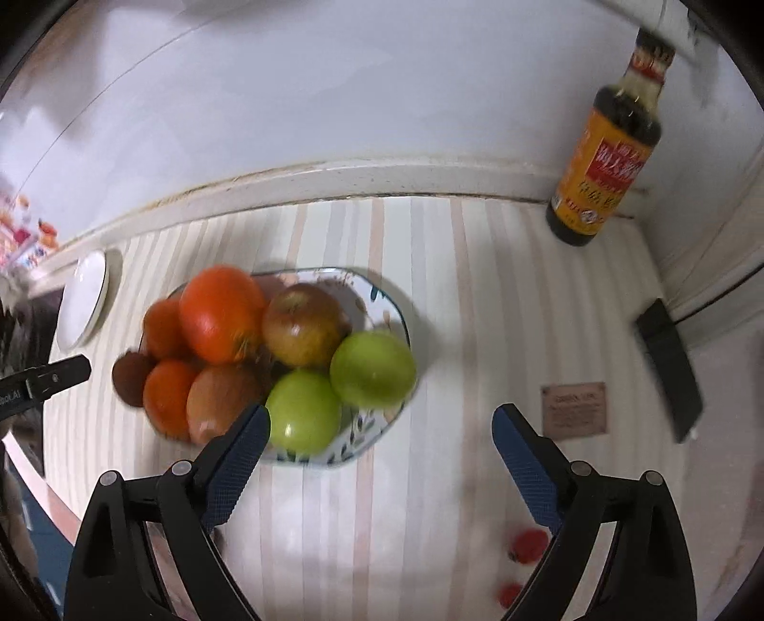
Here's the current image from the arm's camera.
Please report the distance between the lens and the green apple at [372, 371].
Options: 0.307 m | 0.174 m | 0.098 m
0.174 m
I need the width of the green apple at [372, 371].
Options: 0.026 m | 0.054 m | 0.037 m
0.054 m
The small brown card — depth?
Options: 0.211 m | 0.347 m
0.211 m
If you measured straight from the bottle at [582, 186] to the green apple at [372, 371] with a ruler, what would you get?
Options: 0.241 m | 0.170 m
0.241 m
